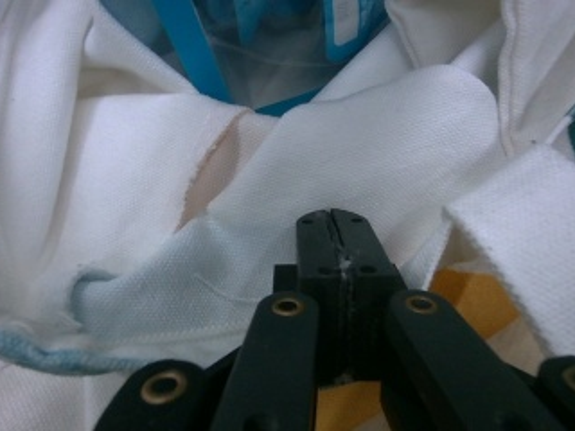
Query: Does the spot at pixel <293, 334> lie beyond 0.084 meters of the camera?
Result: no
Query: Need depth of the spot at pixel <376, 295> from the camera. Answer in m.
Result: 0.078 meters
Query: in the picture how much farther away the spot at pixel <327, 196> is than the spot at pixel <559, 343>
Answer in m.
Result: 0.047 meters
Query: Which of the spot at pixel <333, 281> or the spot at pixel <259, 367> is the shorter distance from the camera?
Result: the spot at pixel <259, 367>
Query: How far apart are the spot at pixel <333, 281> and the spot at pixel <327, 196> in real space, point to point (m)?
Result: 0.051 meters
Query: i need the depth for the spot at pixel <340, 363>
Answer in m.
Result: 0.081 meters
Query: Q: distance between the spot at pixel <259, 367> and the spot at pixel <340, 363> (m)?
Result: 0.029 meters
